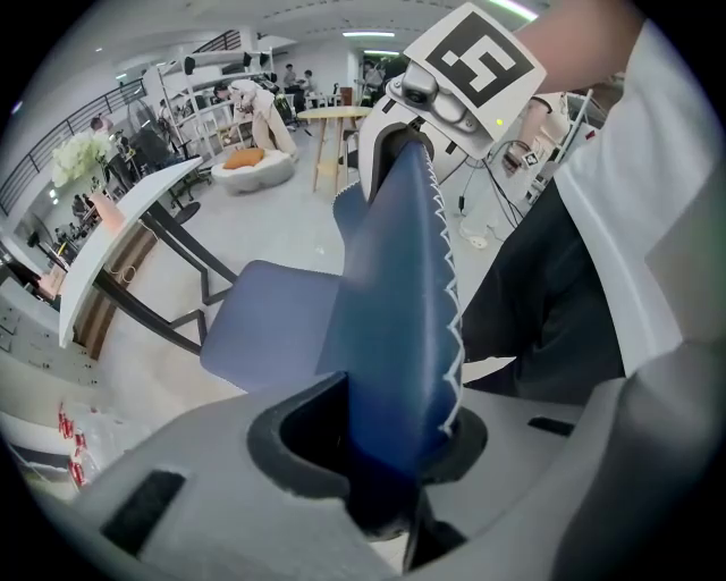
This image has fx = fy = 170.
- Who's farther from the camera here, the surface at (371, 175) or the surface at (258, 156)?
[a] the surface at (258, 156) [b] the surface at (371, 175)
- [a]
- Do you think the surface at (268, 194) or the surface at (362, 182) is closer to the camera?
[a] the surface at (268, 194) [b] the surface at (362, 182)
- [b]
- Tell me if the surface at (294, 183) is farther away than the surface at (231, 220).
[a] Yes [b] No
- [a]
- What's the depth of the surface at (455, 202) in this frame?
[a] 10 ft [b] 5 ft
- [b]
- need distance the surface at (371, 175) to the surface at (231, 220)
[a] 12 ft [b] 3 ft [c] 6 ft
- [c]
